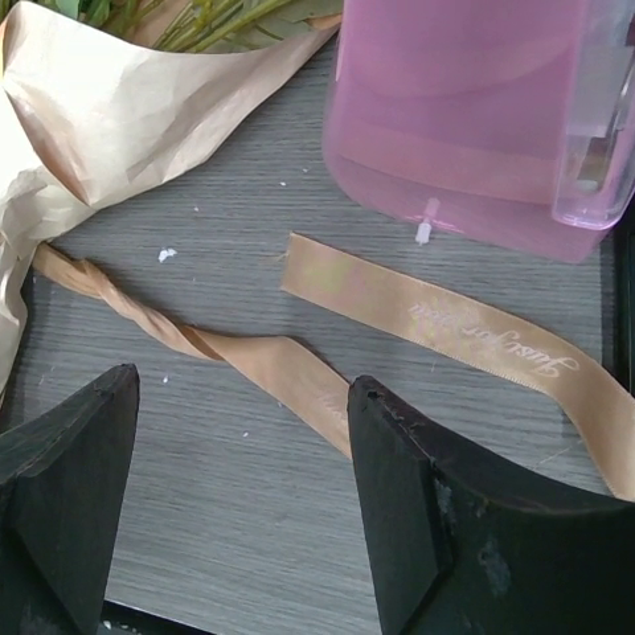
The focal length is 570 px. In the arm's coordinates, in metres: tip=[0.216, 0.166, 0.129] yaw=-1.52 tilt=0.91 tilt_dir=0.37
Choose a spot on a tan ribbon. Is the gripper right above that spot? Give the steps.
Tan ribbon: pixel (382, 298)
Going straight down, the gripper lands at: (342, 349)
Offset right in the picture ~ 0.018 m
Offset up in the picture ~ 0.023 m
Picture right, in the arm's axes = (cos(yaw), sin(yaw)) = (cos(-1.52), sin(-1.52)) = (0.051, -0.999)
Picture up, in the arm's axes = (-sin(yaw), cos(yaw)) = (0.999, 0.051)
Move = offset right * picture right + offset up * picture up = 0.018 * (0.051, -0.999) + 0.023 * (0.999, 0.051) = (0.024, -0.017) m
Target = tip + move = (0.216, 0.166) + (0.024, -0.017) = (0.240, 0.149) m
Distance to move = sqrt(0.024**2 + (-0.017)**2) = 0.029 m
Lined up (within 0.02 m)? 0.029 >= 0.02, so no
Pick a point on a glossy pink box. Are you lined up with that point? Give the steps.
Glossy pink box: pixel (499, 102)
Going straight down, the gripper lands at: (342, 349)
Offset right in the picture ~ 0.061 m
Offset up in the picture ~ 0.060 m
Picture right, in the arm's axes = (cos(yaw), sin(yaw)) = (cos(-1.52), sin(-1.52)) = (0.051, -0.999)
Picture up, in the arm's axes = (-sin(yaw), cos(yaw)) = (0.999, 0.051)
Move = offset right * picture right + offset up * picture up = 0.061 * (0.051, -0.999) + 0.060 * (0.999, 0.051) = (0.063, -0.058) m
Target = tip + move = (0.216, 0.166) + (0.063, -0.058) = (0.279, 0.108) m
Distance to move = sqrt(0.063**2 + (-0.058)**2) = 0.086 m
Lined up (within 0.02 m)? 0.086 >= 0.02, so no
